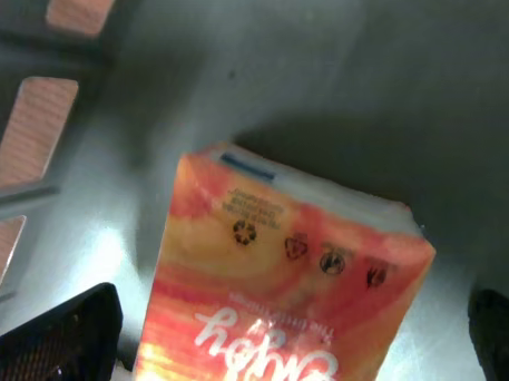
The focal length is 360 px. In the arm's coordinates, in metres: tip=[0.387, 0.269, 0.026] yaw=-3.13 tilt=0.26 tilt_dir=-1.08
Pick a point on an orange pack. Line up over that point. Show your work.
Orange pack: at (296, 256)
Spot straight below the gripper: (297, 308)
Offset right in the image ≈ 0.003 m
Offset up in the image ≈ 0.026 m
Image right, in the arm's axes = (cos(yaw), sin(yaw)) = (cos(-3.13), sin(-3.13)) = (-1.000, -0.012)
Image up, in the arm's axes = (-sin(yaw), cos(yaw)) = (0.012, -1.000)
Move = offset right * image right + offset up * image up = 0.003 * (-1.000, -0.012) + 0.026 * (0.012, -1.000) = (-0.003, -0.026) m
Goal = tip + move = (0.387, 0.269) + (-0.003, -0.026) = (0.384, 0.243) m
Length of the move = sqrt((-0.003)^2 + (-0.026)^2) = 0.026 m
Lined up to begin with (within 0.02 m)? 0.026 >= 0.02, so no
